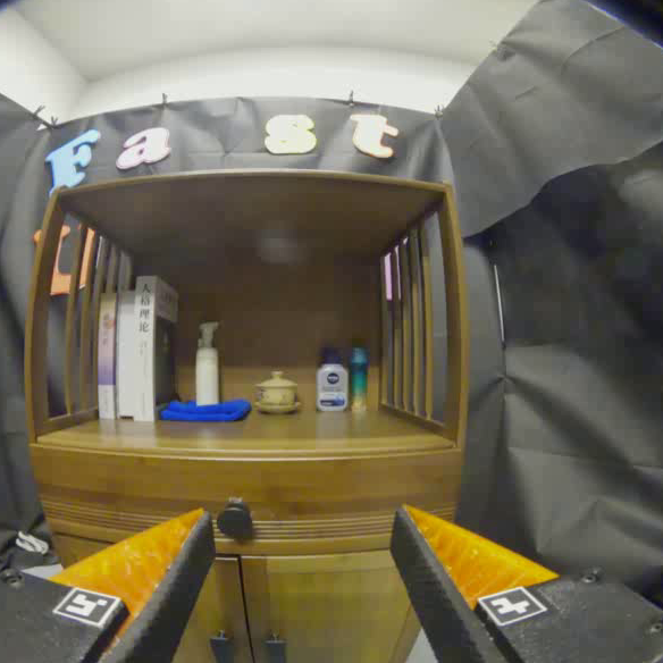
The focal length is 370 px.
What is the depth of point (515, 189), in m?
0.754
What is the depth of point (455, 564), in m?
0.095
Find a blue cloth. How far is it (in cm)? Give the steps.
Position in the image: (184, 412)
Endpoints: (162, 410), (249, 410)
Size in the image = 249 - 162 = 87 px
Actual size ≈ 14.8 cm
Depth = focal length · actual size / size in the image = 370 · 14.8 / 87 = 62.9 cm
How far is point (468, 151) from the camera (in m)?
0.931
